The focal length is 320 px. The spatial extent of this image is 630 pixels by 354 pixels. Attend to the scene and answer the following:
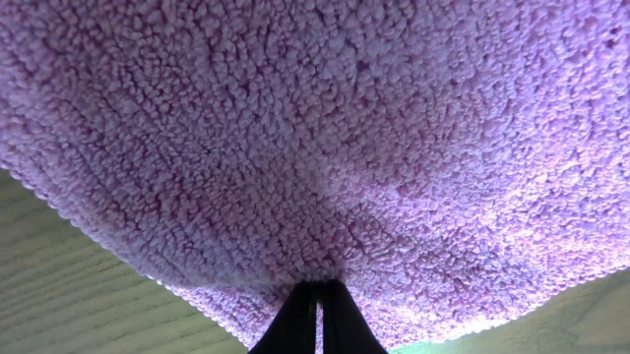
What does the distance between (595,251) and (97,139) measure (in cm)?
12.9

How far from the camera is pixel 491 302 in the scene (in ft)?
0.32

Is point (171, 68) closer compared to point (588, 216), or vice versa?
point (171, 68)

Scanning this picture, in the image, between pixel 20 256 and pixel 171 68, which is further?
pixel 20 256

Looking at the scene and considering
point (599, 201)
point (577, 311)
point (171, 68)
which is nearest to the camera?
point (171, 68)

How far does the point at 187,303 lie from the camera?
0.09 meters

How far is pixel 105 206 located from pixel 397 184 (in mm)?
66

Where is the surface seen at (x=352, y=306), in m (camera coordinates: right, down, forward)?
(0.008, 0.029, 0.073)

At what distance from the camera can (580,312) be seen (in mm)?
111

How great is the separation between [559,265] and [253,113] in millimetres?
96

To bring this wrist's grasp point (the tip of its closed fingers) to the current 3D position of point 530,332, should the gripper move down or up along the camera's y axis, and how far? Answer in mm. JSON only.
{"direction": "down", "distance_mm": 23}

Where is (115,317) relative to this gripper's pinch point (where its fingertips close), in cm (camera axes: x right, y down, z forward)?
(-6.0, 0.8, 0.0)

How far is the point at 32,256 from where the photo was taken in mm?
82

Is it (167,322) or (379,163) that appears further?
(167,322)

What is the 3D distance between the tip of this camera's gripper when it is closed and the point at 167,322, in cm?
4.7

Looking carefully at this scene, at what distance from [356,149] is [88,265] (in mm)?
77

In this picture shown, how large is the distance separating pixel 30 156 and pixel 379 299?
0.297 feet

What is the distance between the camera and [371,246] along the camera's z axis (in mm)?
82

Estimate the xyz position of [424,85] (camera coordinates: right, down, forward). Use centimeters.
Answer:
(2.1, -1.8, 6.3)

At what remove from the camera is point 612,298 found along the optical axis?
0.11 m

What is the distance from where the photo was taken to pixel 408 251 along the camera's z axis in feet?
0.28

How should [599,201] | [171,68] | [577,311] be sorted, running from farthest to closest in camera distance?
1. [577,311]
2. [599,201]
3. [171,68]

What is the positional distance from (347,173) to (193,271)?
0.155 ft

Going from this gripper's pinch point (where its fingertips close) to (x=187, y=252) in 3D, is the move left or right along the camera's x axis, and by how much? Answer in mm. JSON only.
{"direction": "left", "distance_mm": 31}

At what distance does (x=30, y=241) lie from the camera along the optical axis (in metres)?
0.08

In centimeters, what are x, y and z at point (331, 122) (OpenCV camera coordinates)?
(0.3, -1.1, 6.5)

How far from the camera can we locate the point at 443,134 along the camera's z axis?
0.07 m
